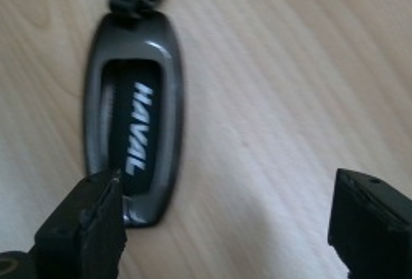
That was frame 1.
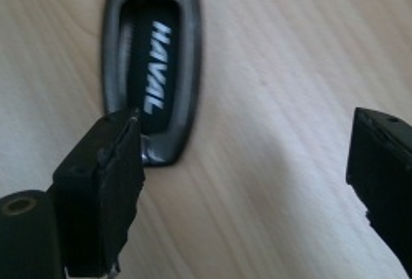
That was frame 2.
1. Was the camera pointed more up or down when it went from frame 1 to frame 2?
Down.
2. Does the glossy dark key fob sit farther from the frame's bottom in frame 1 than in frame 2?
No.
